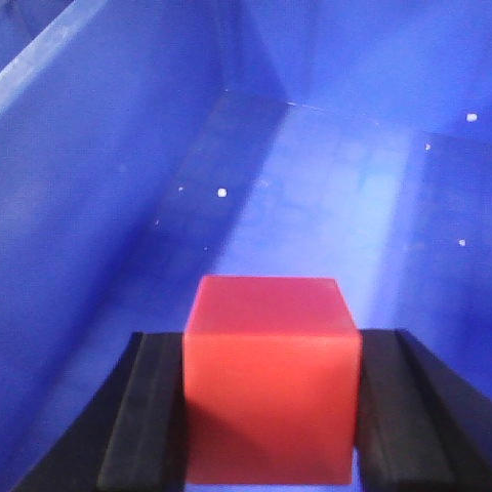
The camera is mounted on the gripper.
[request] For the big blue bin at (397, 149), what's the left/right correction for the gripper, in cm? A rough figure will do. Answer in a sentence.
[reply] Laterally, the big blue bin at (397, 149) lies away from the gripper tips by 12 cm to the right.
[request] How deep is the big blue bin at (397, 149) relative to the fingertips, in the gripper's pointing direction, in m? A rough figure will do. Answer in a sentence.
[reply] Looking down the gripper's axis, the fingertips are behind the big blue bin at (397, 149) by 0.35 m.
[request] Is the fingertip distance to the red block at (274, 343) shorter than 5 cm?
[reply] Yep
